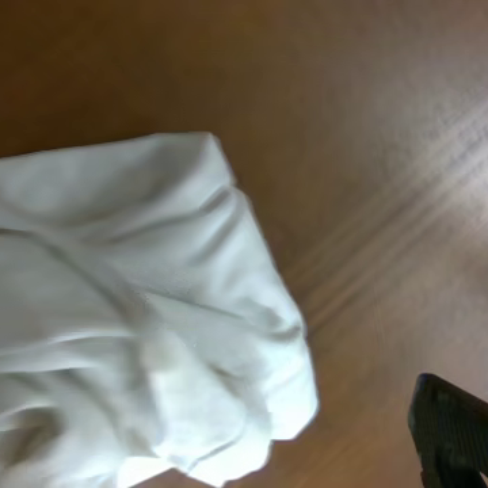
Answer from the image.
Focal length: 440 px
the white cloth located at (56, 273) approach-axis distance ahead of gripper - 3.5 in
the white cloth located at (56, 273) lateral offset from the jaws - 2.4 in to the left
